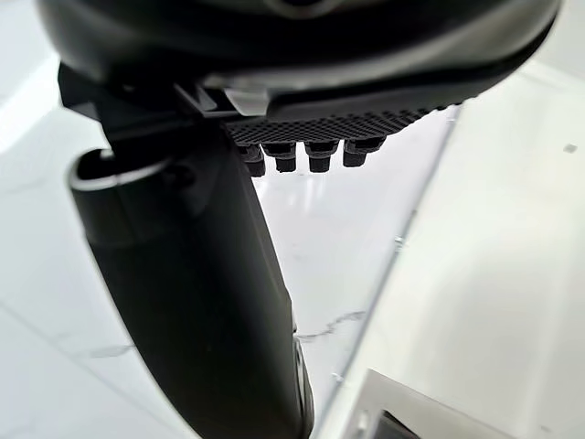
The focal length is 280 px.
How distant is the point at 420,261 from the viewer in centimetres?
39.8

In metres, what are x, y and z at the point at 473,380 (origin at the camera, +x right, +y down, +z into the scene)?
(0.213, 0.192, 0.331)

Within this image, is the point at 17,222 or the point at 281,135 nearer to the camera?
the point at 281,135

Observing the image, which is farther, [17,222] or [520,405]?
[17,222]

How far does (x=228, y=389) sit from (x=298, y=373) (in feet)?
0.095

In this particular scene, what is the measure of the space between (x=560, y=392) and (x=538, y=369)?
3.7 cm

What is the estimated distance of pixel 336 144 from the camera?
0.116 m

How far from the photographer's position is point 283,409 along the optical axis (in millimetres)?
73

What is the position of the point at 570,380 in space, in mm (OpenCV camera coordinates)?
(340, 199, 332)

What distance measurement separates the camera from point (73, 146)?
0.472 m

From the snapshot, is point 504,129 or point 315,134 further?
point 504,129

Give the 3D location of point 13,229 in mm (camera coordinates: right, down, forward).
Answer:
(-440, 11, 415)

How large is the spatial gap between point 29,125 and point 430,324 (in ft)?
2.410

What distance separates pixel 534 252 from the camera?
1.276 feet

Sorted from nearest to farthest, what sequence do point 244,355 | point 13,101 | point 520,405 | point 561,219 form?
point 244,355 < point 520,405 < point 561,219 < point 13,101

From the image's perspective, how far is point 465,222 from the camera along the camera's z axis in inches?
15.93

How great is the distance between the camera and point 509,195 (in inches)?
16.51

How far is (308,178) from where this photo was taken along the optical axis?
1.533ft

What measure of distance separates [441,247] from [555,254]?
16.2cm

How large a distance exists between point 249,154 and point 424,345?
34.4cm

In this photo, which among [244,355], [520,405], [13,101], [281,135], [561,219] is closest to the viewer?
[244,355]

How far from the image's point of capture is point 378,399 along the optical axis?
0.265 metres

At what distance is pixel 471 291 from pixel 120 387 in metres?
0.475
